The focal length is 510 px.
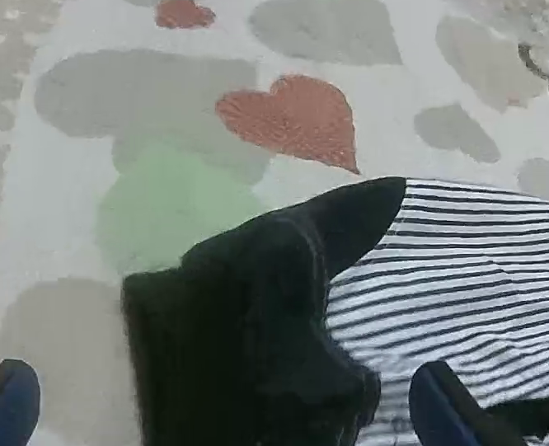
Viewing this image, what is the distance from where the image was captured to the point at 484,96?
391 mm

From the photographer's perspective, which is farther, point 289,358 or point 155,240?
point 155,240

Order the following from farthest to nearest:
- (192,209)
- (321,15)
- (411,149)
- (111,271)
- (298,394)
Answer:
(321,15)
(411,149)
(192,209)
(111,271)
(298,394)

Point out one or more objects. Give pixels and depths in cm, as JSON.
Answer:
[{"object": "pants", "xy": [463, 296], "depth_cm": 23.6}, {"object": "bed", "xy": [82, 181], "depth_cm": 25.8}, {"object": "dark waistband", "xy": [246, 411], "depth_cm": 18.3}]

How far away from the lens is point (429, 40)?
0.41 metres

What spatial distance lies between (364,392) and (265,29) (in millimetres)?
287

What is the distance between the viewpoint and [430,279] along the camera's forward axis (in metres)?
0.23

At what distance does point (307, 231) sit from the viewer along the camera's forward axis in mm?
209

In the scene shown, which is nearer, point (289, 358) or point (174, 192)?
point (289, 358)

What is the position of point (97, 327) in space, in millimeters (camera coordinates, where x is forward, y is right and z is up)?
(215, -79, -48)

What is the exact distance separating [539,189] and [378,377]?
8.77 inches

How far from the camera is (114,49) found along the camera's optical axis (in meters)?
0.32

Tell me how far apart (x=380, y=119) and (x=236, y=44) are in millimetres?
118

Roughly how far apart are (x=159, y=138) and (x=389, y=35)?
229 mm

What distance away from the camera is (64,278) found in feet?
0.74

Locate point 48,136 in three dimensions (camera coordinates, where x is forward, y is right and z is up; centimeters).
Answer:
(26.9, -13.0, 5.1)

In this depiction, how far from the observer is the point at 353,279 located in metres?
0.22

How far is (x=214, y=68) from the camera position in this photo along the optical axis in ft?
1.10
